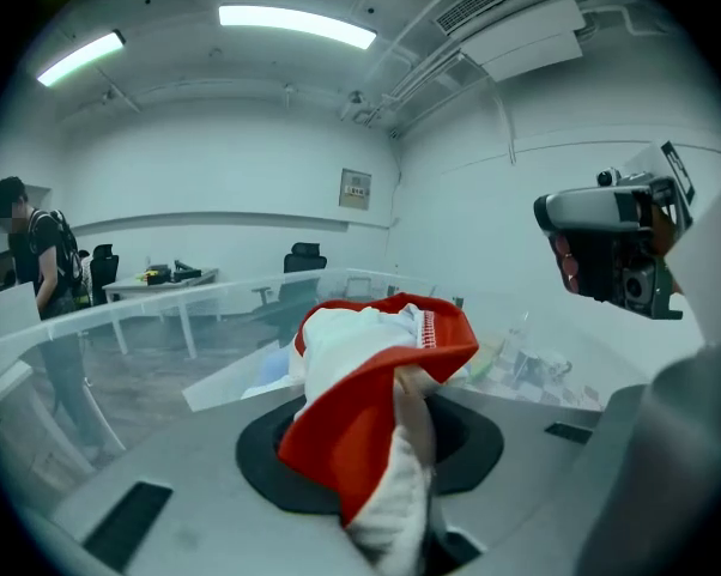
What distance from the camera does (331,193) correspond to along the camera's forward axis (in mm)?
2324

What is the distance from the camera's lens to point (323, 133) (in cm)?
203.7

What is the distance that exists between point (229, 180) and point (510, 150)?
301.0 centimetres

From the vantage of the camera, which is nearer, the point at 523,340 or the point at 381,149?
the point at 523,340

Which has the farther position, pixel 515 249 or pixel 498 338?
pixel 515 249

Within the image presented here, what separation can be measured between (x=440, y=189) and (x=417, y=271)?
1.06 metres

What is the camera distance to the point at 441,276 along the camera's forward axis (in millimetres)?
1973

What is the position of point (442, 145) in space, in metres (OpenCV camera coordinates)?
(0.989, -1.751, 1.761)

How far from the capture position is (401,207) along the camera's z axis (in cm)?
256.8

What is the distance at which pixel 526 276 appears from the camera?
1.13 m

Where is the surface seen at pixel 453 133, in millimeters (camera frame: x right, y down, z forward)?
(1065, -1809, 1585)

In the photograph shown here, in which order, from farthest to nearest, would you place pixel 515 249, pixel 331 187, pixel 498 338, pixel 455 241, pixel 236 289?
pixel 331 187 > pixel 455 241 > pixel 515 249 > pixel 498 338 > pixel 236 289

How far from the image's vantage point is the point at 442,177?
1.85m

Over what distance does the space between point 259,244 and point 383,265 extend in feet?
6.28

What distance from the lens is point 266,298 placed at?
252 mm

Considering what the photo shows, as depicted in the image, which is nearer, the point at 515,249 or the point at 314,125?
the point at 515,249

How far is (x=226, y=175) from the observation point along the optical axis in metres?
1.75

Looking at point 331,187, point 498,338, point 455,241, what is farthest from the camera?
point 331,187

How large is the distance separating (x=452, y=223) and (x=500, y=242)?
602 millimetres

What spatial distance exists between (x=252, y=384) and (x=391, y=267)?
9.120ft

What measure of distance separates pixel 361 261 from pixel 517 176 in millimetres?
2233

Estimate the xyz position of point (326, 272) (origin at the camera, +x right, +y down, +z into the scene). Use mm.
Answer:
(-74, -34, 386)

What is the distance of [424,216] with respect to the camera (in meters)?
2.17
